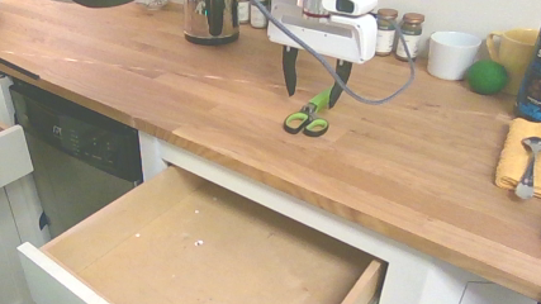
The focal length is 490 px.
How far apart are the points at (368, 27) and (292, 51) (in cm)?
15.6
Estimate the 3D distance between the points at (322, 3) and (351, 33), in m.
0.07
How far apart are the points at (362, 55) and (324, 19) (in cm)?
8.6
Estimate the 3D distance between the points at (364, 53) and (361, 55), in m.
0.005
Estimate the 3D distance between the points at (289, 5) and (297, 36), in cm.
5.3
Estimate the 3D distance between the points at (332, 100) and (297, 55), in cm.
10.7
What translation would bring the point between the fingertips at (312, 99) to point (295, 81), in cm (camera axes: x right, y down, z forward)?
-2.9, -3.5, 1.1
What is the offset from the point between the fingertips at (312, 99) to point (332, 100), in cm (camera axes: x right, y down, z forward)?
2.7, 0.7, -4.3
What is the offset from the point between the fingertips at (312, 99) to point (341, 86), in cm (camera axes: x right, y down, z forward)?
4.0, -1.6, -5.3
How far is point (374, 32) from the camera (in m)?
0.78
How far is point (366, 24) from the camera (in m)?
0.76
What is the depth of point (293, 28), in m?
0.85
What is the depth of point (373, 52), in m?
0.79
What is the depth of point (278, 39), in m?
0.89
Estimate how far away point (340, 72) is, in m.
0.83
